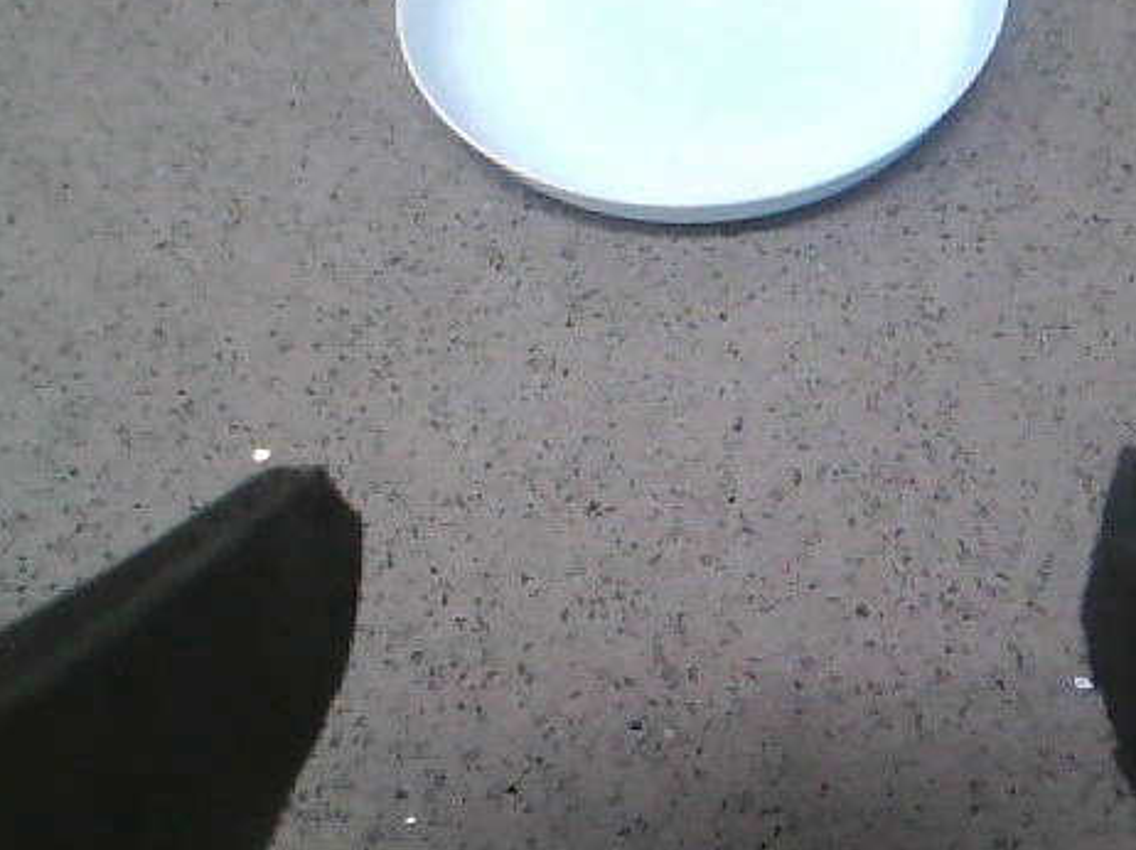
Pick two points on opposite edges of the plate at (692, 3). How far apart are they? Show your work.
Real size ≈ 18.1 cm
Edges: (397, 4), (1004, 4)
Size in pixels = 1004 - 397 = 607 px
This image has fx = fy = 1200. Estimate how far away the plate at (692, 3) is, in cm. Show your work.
Distance from the camera = focal length · real size / size in pixels = 1200 · 18.1 / 607 = 35.8 cm
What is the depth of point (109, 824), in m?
0.075
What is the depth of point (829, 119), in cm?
35.6
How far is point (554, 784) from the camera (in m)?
0.256
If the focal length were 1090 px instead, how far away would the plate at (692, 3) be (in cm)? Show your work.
Distance from the camera = focal length · real size / size in pixels = 1090 · 18.1 / 607 = 32.5 cm
